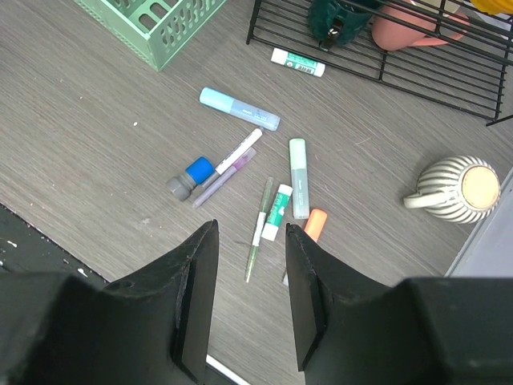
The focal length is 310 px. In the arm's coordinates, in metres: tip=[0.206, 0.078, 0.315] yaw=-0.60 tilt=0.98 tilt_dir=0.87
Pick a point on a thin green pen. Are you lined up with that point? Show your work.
Thin green pen: at (264, 204)
Going straight down, the gripper lands at: (223, 226)
Offset right in the image: about 0.059 m
Offset up in the image: about 0.031 m
Image right, in the arm's axes = (cos(yaw), sin(yaw)) = (cos(-0.60), sin(-0.60)) = (0.825, -0.565)
Image up, in the arm's axes = (-sin(yaw), cos(yaw)) = (0.565, 0.825)
Move = offset right * image right + offset up * image up = 0.059 * (0.825, -0.565) + 0.031 * (0.565, 0.825) = (0.066, -0.008) m
Goal = tip + move = (0.206, 0.078) + (0.066, -0.008) = (0.272, 0.070) m
Distance to move = sqrt(0.066^2 + (-0.008)^2) = 0.066 m
Lined up (within 0.02 m)? 0.066 >= 0.02, so no
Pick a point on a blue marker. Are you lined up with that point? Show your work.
Blue marker: at (211, 98)
Going straight down, the gripper lands at: (223, 226)
Offset right in the image: about -0.021 m
Offset up in the image: about 0.178 m
Image right, in the arm's axes = (cos(yaw), sin(yaw)) = (cos(-0.60), sin(-0.60)) = (0.825, -0.565)
Image up, in the arm's axes = (-sin(yaw), cos(yaw)) = (0.565, 0.825)
Move = offset right * image right + offset up * image up = -0.021 * (0.825, -0.565) + 0.178 * (0.565, 0.825) = (0.083, 0.159) m
Goal = tip + move = (0.206, 0.078) + (0.083, 0.159) = (0.289, 0.237) m
Distance to move = sqrt(0.083^2 + 0.159^2) = 0.179 m
Lined up (within 0.02 m)? 0.179 >= 0.02, so no
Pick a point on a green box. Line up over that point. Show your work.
Green box: at (155, 28)
Going straight down, the gripper lands at: (223, 226)
Offset right in the image: about -0.086 m
Offset up in the image: about 0.227 m
Image right, in the arm's axes = (cos(yaw), sin(yaw)) = (cos(-0.60), sin(-0.60)) = (0.825, -0.565)
Image up, in the arm's axes = (-sin(yaw), cos(yaw)) = (0.565, 0.825)
Move = offset right * image right + offset up * image up = -0.086 * (0.825, -0.565) + 0.227 * (0.565, 0.825) = (0.057, 0.236) m
Goal = tip + move = (0.206, 0.078) + (0.057, 0.236) = (0.263, 0.314) m
Distance to move = sqrt(0.057^2 + 0.236^2) = 0.243 m
Lined up before moving (within 0.02 m)? 0.243 >= 0.02, so no
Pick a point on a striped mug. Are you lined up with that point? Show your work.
Striped mug: at (458, 188)
Going straight down, the gripper lands at: (223, 226)
Offset right in the image: about 0.316 m
Offset up in the image: about 0.052 m
Image right, in the arm's axes = (cos(yaw), sin(yaw)) = (cos(-0.60), sin(-0.60)) = (0.825, -0.565)
Image up, in the arm's axes = (-sin(yaw), cos(yaw)) = (0.565, 0.825)
Move = offset right * image right + offset up * image up = 0.316 * (0.825, -0.565) + 0.052 * (0.565, 0.825) = (0.290, -0.136) m
Goal = tip + move = (0.206, 0.078) + (0.290, -0.136) = (0.496, -0.058) m
Distance to move = sqrt(0.290^2 + (-0.136)^2) = 0.320 m
Lined up (within 0.02 m)? 0.320 >= 0.02, so no
